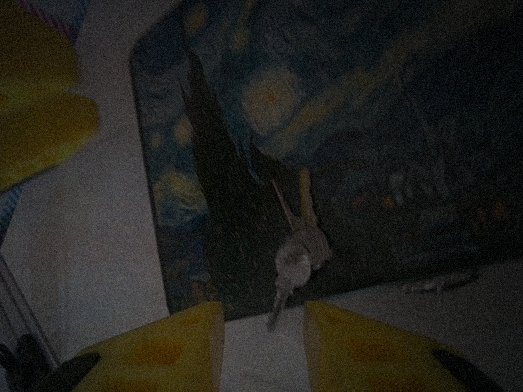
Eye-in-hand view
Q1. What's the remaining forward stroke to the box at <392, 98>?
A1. approximately 0.05 m

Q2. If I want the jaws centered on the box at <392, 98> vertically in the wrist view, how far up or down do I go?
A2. up by 0.05 m

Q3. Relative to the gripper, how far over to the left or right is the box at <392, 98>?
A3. right by 0.05 m

